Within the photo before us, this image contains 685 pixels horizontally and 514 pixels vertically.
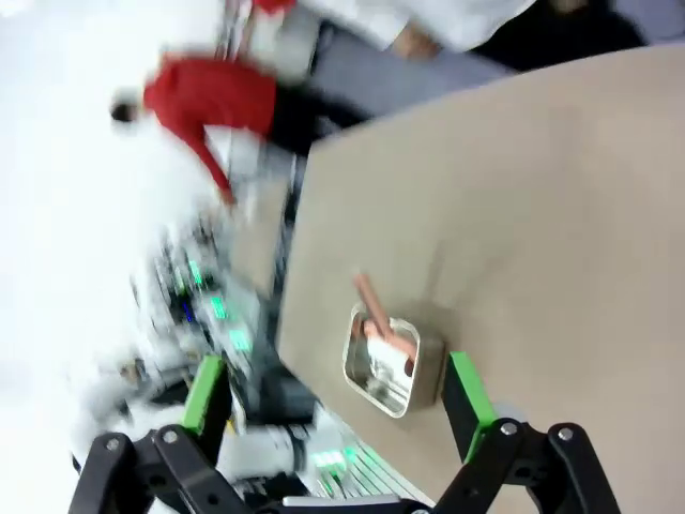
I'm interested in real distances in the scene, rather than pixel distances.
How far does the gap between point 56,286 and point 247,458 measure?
3625mm

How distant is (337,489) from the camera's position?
895 millimetres

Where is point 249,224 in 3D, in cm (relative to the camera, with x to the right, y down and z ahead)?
(-57.5, -24.6, 232.7)

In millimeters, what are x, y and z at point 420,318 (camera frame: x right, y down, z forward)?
(114, 81, 567)

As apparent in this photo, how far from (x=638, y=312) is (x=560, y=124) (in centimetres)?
22.9

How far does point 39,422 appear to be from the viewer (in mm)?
3043

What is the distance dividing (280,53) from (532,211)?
13.332 feet

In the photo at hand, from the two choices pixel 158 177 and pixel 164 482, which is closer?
pixel 164 482

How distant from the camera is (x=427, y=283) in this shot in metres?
0.56

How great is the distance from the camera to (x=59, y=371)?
3.23 m

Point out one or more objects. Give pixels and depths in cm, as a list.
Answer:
- pan (391, 365): 61.3 cm

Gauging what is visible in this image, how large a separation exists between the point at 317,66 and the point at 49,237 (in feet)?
11.41

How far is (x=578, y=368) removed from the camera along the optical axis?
32.8 cm

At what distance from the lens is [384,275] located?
66.7 cm

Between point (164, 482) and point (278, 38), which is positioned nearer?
point (164, 482)

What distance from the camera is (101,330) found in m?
3.48

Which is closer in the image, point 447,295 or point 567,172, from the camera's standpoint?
point 567,172

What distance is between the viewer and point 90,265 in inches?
134.14
